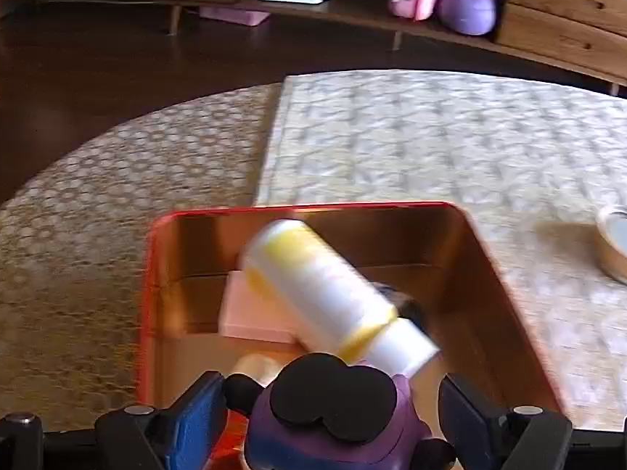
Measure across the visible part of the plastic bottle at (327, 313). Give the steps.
Real span ≈ 4.6 cm
Opposite edges: (301, 341), (362, 277)
Apparent span = √((362 − 301)² + (341 − 277)²) = 88 px
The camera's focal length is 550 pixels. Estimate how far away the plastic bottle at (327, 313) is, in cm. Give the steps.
Depth = focal length × real span ÷ apparent span = 550 × 4.6 ÷ 88 = 28.8 cm
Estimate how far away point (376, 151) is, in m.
0.474
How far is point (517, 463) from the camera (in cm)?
7.9
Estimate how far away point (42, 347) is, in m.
0.296
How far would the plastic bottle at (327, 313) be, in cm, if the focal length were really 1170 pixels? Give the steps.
Depth = focal length × real span ÷ apparent span = 1170 × 4.6 ÷ 88 = 61.2 cm
